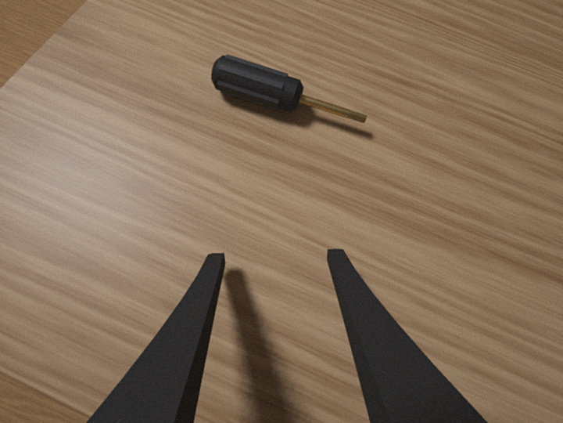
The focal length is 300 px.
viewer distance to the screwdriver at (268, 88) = 15.6 cm
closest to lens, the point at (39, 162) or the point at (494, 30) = the point at (39, 162)
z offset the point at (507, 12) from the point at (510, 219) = 5.5 cm
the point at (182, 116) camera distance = 16.5 cm
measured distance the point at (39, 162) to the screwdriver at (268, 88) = 12.1 cm
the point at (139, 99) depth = 16.6 cm
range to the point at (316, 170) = 16.2 cm
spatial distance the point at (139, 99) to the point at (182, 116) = 2.6 cm
